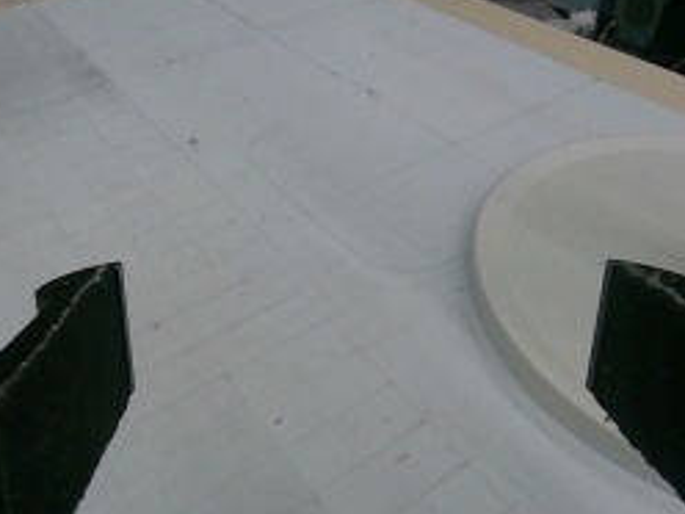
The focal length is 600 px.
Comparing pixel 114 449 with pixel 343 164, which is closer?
pixel 114 449

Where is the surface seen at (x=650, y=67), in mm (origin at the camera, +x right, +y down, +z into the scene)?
(196, -121, 401)

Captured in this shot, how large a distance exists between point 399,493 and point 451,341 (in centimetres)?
6.6

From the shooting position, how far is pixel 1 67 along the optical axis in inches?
16.67

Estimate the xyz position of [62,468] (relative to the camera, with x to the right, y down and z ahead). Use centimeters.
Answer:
(-3.6, 2.7, 7.3)

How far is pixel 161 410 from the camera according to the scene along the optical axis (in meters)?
0.208

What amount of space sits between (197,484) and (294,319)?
0.077 meters

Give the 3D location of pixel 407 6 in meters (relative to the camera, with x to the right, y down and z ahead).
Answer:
(0.052, -0.203, 0.497)

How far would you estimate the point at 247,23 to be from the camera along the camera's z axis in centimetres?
47.6

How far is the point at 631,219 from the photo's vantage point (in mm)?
268

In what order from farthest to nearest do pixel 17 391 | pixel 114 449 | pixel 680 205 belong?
pixel 680 205 > pixel 114 449 > pixel 17 391

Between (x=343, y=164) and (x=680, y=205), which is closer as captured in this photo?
(x=680, y=205)

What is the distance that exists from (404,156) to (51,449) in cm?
27.9

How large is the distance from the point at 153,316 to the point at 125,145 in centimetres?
14.4

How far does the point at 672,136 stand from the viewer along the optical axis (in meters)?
0.319

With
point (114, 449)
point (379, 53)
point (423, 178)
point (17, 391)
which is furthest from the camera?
point (379, 53)

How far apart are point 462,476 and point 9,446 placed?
15.6 centimetres

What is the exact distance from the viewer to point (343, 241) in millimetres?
276

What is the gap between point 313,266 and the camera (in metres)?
0.265

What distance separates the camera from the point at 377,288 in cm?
25.4

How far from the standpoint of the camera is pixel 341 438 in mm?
200

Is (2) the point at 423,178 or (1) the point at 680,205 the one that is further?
(2) the point at 423,178

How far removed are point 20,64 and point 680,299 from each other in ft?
1.530
